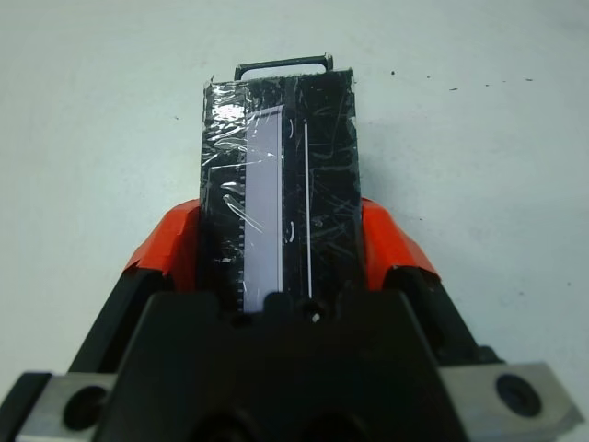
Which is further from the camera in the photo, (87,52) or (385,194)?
(87,52)

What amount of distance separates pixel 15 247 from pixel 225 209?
16.5 centimetres

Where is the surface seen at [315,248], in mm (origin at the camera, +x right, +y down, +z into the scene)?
(14, 6, 100)

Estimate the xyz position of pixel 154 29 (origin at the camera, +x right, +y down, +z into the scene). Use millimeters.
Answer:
(-101, -167, 227)

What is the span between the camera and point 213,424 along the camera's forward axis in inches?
1.65

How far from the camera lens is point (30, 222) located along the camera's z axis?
181 mm

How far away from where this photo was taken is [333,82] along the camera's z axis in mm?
115

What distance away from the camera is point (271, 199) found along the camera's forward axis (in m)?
0.107

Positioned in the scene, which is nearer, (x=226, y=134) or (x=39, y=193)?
(x=226, y=134)

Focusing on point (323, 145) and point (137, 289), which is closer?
point (137, 289)

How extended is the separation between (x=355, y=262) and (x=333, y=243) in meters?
0.010

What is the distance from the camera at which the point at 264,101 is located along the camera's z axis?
0.387 ft

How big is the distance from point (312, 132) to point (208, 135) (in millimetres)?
44

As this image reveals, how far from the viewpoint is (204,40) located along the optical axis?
20.9 centimetres

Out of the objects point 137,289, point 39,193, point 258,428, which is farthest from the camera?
point 39,193

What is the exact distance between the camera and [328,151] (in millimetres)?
108

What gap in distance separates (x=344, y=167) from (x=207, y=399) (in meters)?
0.089

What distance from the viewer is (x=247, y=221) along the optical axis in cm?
10.6

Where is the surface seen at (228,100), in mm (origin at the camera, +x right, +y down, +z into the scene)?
(-21, -57, 121)

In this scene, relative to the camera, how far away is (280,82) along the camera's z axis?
0.119 metres

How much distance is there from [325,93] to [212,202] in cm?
6.5

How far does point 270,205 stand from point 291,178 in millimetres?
14

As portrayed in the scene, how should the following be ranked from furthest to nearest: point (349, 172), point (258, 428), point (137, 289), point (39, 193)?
point (39, 193) → point (349, 172) → point (137, 289) → point (258, 428)
